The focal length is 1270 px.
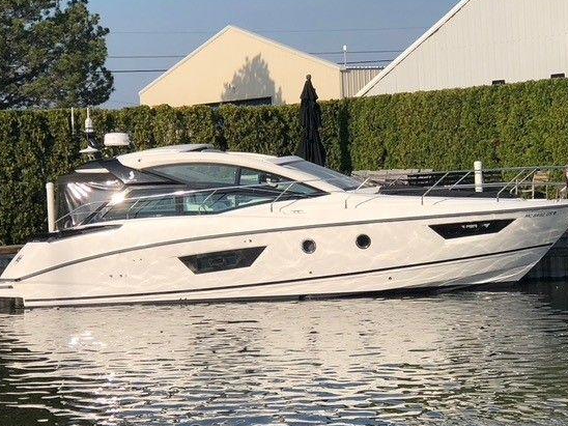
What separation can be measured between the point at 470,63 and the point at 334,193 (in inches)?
584

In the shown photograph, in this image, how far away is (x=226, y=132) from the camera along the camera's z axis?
85.6 ft

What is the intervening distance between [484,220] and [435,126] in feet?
25.7

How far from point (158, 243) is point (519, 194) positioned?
6403mm

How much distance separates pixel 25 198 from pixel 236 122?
4629mm

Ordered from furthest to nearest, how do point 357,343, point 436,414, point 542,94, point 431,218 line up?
point 542,94, point 431,218, point 357,343, point 436,414

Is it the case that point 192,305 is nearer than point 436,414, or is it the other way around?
point 436,414

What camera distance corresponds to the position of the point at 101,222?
742 inches

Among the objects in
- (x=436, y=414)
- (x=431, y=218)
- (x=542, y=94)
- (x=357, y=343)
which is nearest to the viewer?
(x=436, y=414)

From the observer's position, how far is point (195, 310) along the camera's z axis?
1813 centimetres

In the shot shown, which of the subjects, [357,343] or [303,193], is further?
[303,193]

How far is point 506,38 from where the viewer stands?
31.3 m

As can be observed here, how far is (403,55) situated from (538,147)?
1049 cm

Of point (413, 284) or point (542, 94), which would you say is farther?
point (542, 94)

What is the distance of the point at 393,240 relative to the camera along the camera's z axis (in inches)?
705

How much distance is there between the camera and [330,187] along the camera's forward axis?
18470 millimetres

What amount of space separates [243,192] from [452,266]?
126 inches

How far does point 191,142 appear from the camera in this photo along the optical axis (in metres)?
25.8

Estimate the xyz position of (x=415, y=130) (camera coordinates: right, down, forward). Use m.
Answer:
(2.68, -1.69, 25.90)

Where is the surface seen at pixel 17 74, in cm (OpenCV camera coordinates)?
(-843, -438, 4015)

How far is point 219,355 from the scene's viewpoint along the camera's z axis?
14012 millimetres

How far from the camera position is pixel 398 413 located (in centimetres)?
1066

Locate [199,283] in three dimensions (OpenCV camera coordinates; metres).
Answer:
(-1.24, 1.04, 18.64)
